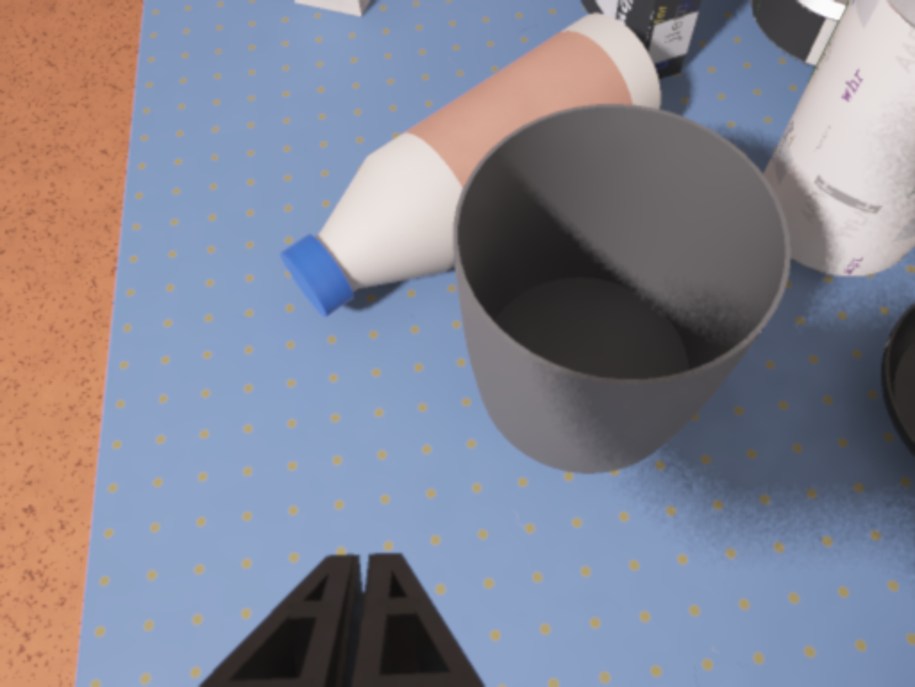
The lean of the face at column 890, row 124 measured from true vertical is 0°.
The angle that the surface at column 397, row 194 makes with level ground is 27°.
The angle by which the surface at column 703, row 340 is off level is 85°.
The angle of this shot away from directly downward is 26°.
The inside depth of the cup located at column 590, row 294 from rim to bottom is 9.4 cm.
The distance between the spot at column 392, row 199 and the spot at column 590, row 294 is 9.1 cm.
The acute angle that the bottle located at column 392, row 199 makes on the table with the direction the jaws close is 37°.
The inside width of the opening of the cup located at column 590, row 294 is 9.0 cm.
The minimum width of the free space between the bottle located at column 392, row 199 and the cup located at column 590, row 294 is 1.6 cm.
